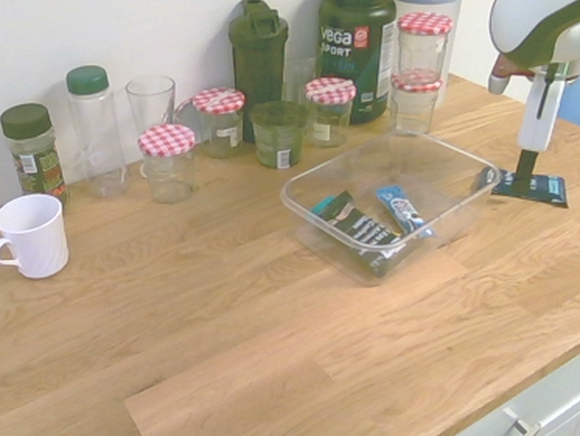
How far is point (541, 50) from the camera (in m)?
0.615
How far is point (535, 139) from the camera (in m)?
0.743
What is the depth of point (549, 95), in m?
0.719
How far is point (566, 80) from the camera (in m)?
0.756
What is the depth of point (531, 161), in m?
0.806
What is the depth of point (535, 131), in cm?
73.8
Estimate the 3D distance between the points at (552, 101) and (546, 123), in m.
0.026
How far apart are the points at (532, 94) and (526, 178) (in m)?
0.144
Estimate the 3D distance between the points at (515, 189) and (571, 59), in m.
0.248
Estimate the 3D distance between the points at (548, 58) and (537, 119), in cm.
11.9
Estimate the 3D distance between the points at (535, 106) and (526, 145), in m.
0.050
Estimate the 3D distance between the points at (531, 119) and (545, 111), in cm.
1.7
